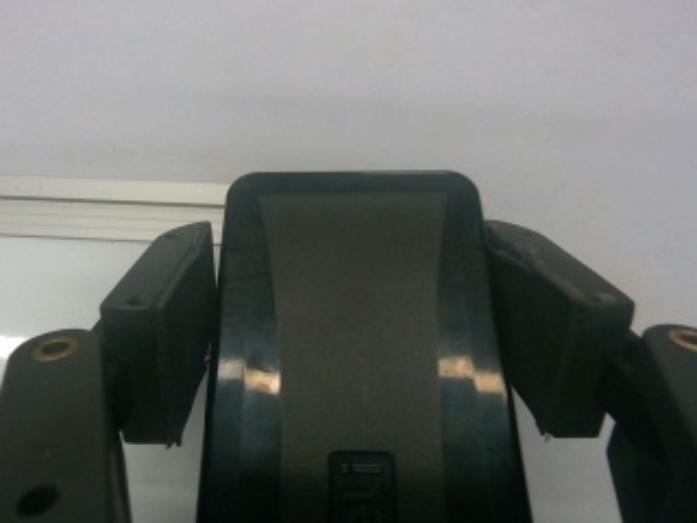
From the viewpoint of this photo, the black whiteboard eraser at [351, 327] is 3.1 in away.
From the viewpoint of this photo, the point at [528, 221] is 5.5 in away.
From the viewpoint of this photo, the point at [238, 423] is 2.8 in away.
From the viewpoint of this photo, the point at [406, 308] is 3.2 in away.
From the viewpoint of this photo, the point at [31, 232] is 4.5 in away.
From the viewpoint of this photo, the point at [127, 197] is 4.7 in away.
